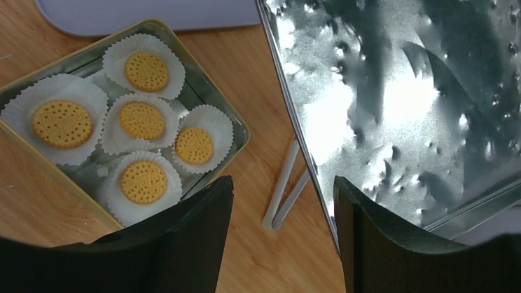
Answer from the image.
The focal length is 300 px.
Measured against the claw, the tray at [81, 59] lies left.
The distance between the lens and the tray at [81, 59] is 31 cm.
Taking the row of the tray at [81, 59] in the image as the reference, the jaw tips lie below it.
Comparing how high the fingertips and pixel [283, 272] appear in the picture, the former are higher.
